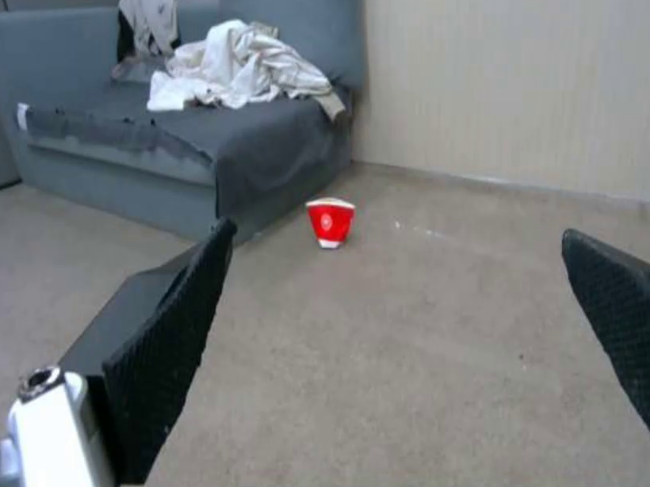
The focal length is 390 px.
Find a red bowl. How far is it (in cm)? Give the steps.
Pixel: (330, 214)
Edge pixels: (313, 228), (353, 215)
Size in the image = √((353 - 313)² + (228 - 215)²) = 42 px
Real size ≈ 12.6 cm
Distance = focal length × real size / size in the image = 390 × 12.6 / 42 = 117.0 cm
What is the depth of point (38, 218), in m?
1.482
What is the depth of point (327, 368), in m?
0.808
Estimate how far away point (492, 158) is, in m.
1.456
